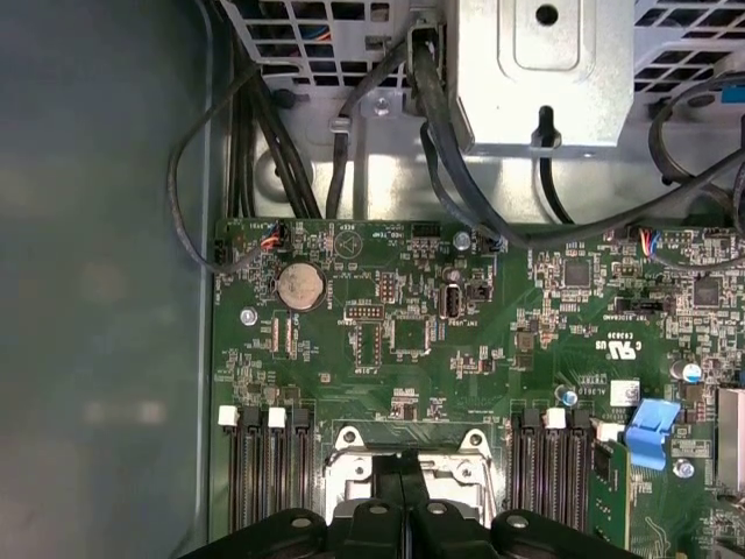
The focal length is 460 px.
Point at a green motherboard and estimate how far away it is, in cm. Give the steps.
Pixel: (417, 334)
Endpoints: (212, 378), (716, 396)
Span in pixels = √((716 − 212)² + (396 − 378)²) = 504 px
True span ≈ 22.5 cm
Distance = focal length × true span ÷ span in pixels = 460 × 22.5 ÷ 504 = 20.5 cm
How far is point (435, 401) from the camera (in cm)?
20.5
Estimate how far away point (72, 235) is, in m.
0.116
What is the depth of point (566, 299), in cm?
20.5
